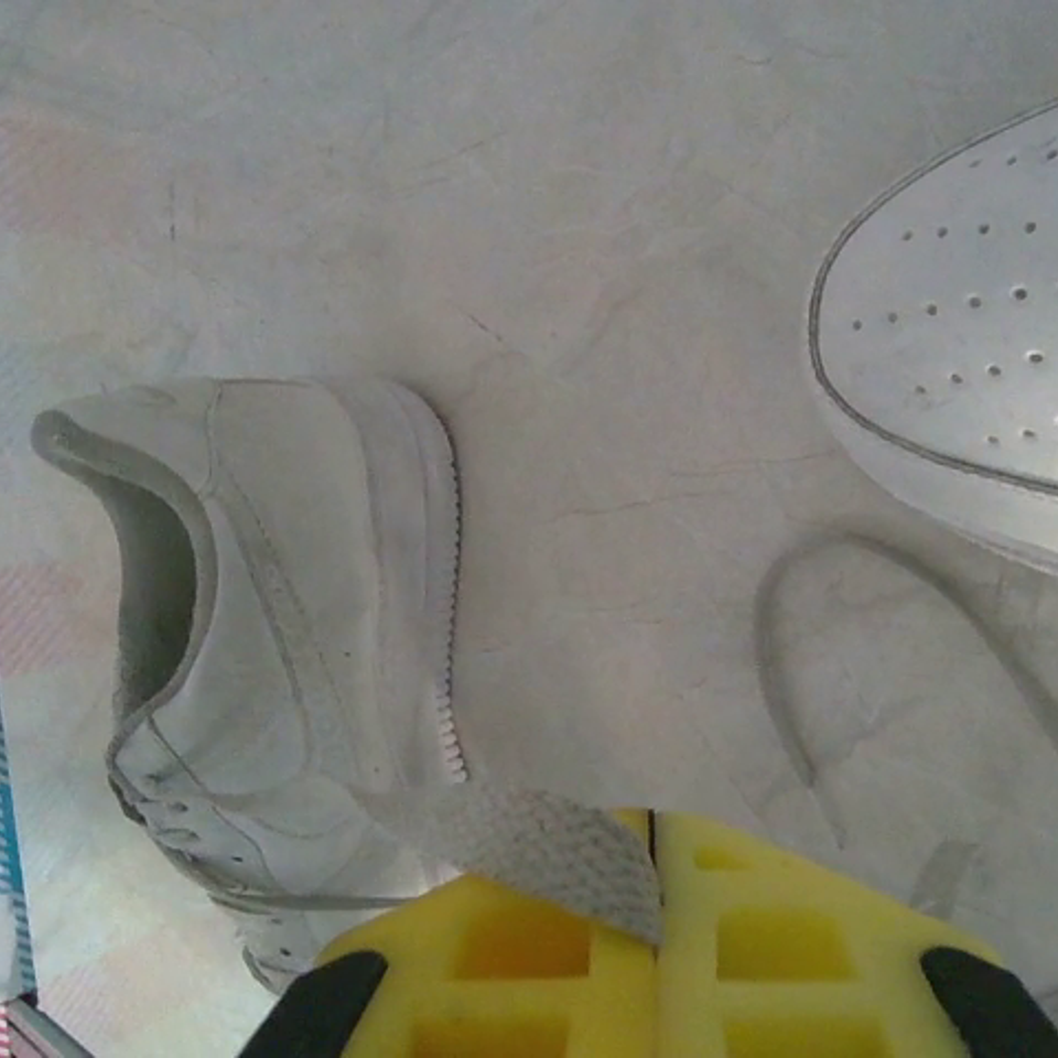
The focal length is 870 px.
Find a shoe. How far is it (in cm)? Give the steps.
Pixel: (283, 512)
Edge pixels: (116, 708), (451, 632)
Size in the image = √((451 − 116)² + (708 − 632)²) = 344 px
True size ≈ 10.9 cm
Distance from the camera = focal length × true size ÷ size in the image = 870 × 10.9 ÷ 344 = 27.6 cm
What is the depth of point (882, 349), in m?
0.165
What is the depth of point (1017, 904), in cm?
21.3
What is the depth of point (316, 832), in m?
0.273
